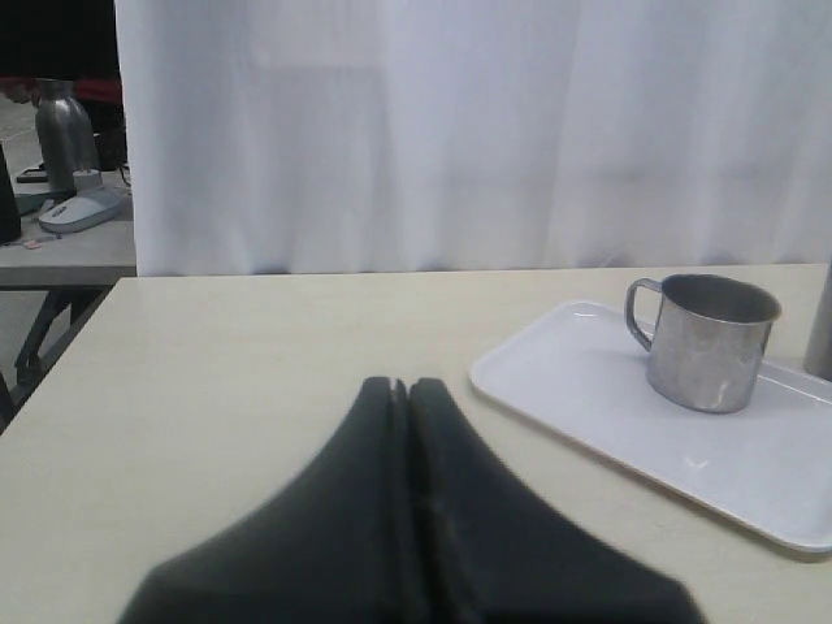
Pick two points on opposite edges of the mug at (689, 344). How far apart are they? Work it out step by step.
Physical span ≈ 10.6 cm
Endpoints: (671, 399), (712, 275)
Span in pixels = √((712 - 671)² + (399 - 275)²) = 131 px
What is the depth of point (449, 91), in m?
0.632
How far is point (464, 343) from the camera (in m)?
0.586
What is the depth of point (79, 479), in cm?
42.6
